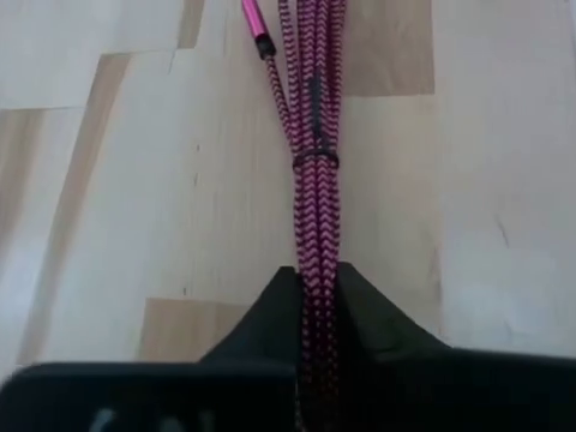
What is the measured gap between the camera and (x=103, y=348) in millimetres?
103

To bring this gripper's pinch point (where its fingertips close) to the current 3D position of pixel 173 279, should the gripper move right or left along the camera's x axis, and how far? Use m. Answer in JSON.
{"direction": "left", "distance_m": 0.036}

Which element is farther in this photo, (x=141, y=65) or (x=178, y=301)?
(x=141, y=65)

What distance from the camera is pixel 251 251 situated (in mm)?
106

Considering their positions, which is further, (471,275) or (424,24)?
(424,24)

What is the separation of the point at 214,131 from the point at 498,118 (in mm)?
80

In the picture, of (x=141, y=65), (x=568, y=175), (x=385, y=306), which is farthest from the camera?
(x=141, y=65)

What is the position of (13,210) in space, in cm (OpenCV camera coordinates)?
(-8.7, -0.2, 11.7)

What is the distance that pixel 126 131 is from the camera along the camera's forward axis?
120 millimetres

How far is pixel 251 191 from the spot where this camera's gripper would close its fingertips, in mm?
30

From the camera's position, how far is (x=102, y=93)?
125mm

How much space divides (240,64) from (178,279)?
69 millimetres

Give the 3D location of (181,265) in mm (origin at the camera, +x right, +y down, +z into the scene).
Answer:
(-30, 14, 107)

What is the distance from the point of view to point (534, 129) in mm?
107

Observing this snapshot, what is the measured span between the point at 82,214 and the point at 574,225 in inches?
5.27

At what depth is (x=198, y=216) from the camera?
0.110 metres

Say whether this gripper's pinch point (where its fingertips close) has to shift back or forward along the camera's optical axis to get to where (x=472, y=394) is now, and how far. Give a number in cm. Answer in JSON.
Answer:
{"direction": "back", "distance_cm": 7.4}

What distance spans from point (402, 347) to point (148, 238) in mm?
77

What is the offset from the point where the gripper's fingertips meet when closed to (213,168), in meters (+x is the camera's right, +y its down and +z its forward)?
(-0.026, -0.033, 0.004)

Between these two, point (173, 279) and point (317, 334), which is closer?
point (317, 334)

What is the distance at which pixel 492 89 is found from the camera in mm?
111

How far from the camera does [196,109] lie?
11.9 centimetres

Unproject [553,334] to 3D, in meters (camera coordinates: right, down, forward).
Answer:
(0.062, 0.028, 0.093)

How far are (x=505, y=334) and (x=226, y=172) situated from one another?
0.271ft

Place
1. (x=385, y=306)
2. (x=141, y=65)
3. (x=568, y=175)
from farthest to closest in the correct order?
(x=141, y=65), (x=568, y=175), (x=385, y=306)

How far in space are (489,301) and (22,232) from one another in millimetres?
133

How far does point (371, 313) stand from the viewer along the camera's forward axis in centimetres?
7.6
